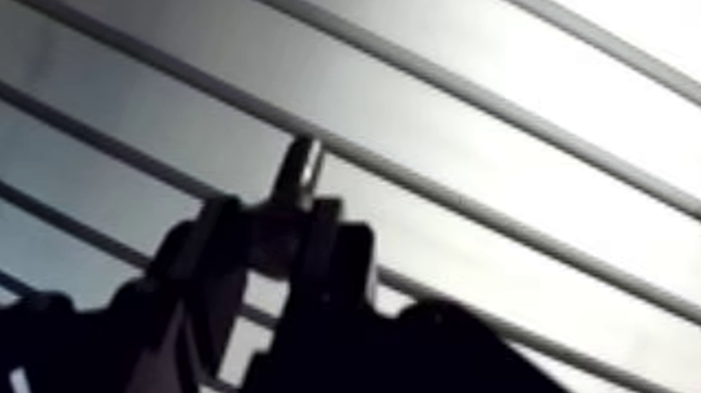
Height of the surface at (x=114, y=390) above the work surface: 0.283 meters
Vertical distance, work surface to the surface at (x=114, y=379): 0.281 meters
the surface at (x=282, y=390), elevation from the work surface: 0.280 meters
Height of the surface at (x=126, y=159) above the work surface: 0.000 meters
